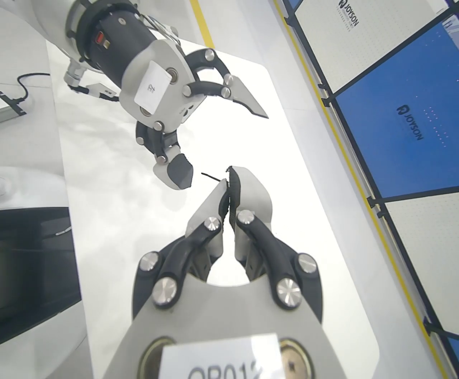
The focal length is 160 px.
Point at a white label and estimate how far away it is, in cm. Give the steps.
Pixel: (153, 86)
Opposite edges: (143, 108), (162, 67)
Size in the image = √((162 − 143)² + (108 − 67)²) = 45 px
Real size ≈ 3.8 cm
Depth = focal length × real size ÷ size in the image = 160 × 3.8 ÷ 45 = 13.5 cm
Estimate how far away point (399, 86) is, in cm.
161.2
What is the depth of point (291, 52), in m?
2.066
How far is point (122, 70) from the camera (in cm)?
13.2
